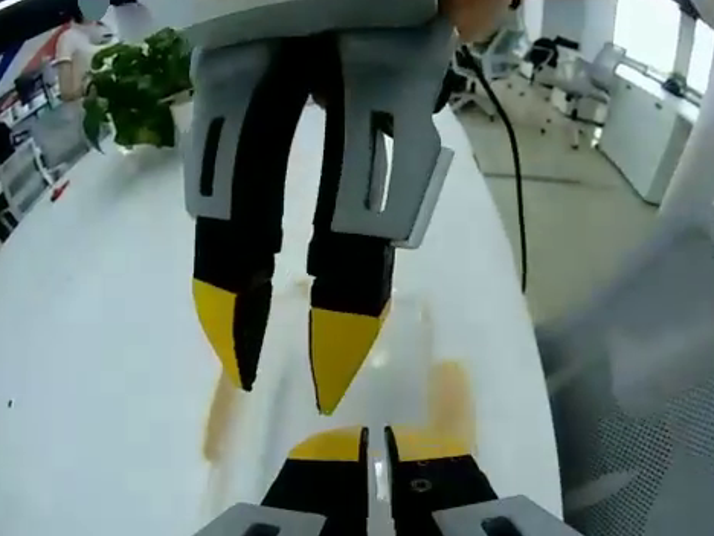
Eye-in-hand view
estimated depth of pixel [592, 127] - 2.2m
depth gap pixel [466, 130] vs pixel [241, 446] - 2.1m
viewer distance to pixel [530, 57] - 2.7m
which farther pixel [464, 497] or pixel [533, 32] - pixel [533, 32]
